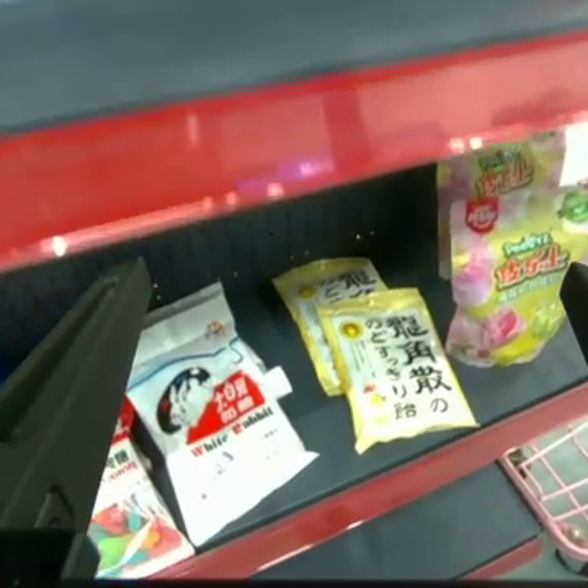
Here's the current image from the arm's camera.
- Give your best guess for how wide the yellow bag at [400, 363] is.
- Approx. 4.9 in
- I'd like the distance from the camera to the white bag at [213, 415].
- Approx. 20.6 in
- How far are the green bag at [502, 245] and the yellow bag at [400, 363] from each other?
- Approx. 6.5 in
